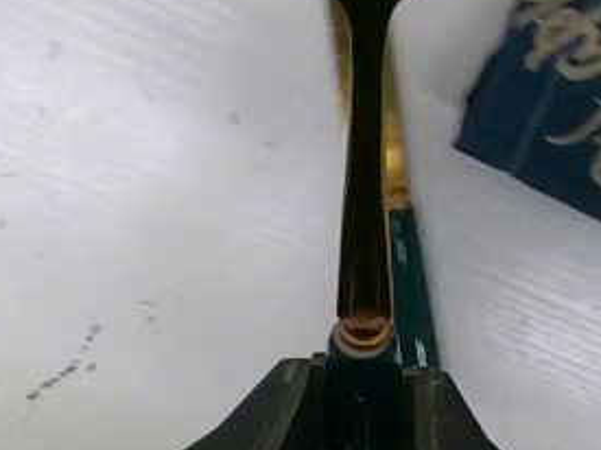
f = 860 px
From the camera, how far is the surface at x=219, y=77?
Depth: 24.7 centimetres.
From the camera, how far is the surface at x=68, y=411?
Depth: 29.8 centimetres.
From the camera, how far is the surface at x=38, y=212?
Depth: 26.9 centimetres.
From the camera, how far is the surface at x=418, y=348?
Depth: 26.5 centimetres.
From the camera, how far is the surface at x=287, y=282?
Depth: 27.2 centimetres.
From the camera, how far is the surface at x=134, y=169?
Depth: 26.1 centimetres.
